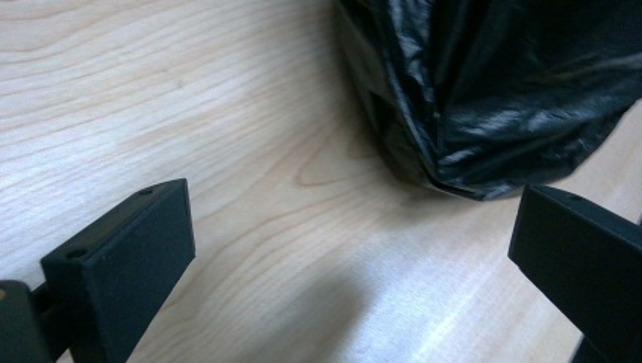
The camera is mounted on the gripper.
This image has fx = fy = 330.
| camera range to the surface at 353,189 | 13.5 centimeters |
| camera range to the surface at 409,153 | 12.5 centimeters |
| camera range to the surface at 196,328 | 9.6 centimeters |
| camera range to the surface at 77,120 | 11.1 centimeters |
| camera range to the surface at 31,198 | 9.7 centimeters |
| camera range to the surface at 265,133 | 13.3 centimeters |
